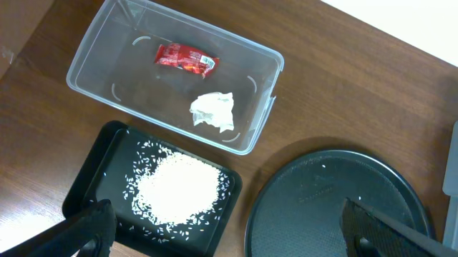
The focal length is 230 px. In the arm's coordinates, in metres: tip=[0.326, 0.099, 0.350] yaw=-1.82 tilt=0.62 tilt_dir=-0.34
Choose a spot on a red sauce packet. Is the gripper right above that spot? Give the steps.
Red sauce packet: pixel (177, 56)
Going straight down, the gripper lands at: (216, 175)
Error right in the picture ≈ -0.080 m
Error up in the picture ≈ 0.226 m
Picture right, in the arm's axes = (cos(yaw), sin(yaw)) = (cos(-1.82), sin(-1.82)) = (-0.247, -0.969)
Picture up, in the arm's axes = (-sin(yaw), cos(yaw)) = (0.969, -0.247)
Move = error right * picture right + error up * picture up = -0.080 * (-0.247, -0.969) + 0.226 * (0.969, -0.247) = (0.239, 0.022) m
Target = tip + move = (0.326, 0.099) + (0.239, 0.022) = (0.565, 0.121) m
Distance to move = sqrt(0.239^2 + 0.022^2) = 0.240 m
Lined up (within 0.02 m)? 0.240 >= 0.02, so no
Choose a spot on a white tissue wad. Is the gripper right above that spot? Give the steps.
White tissue wad: pixel (210, 110)
Going straight down, the gripper lands at: (216, 175)
Error right in the picture ≈ -0.014 m
Error up in the picture ≈ 0.122 m
Picture right, in the arm's axes = (cos(yaw), sin(yaw)) = (cos(-1.82), sin(-1.82)) = (-0.247, -0.969)
Picture up, in the arm's axes = (-sin(yaw), cos(yaw)) = (0.969, -0.247)
Move = error right * picture right + error up * picture up = -0.014 * (-0.247, -0.969) + 0.122 * (0.969, -0.247) = (0.122, -0.017) m
Target = tip + move = (0.326, 0.099) + (0.122, -0.017) = (0.448, 0.082) m
Distance to move = sqrt(0.122^2 + (-0.017)^2) = 0.123 m
Lined up (within 0.02 m)? 0.123 >= 0.02, so no
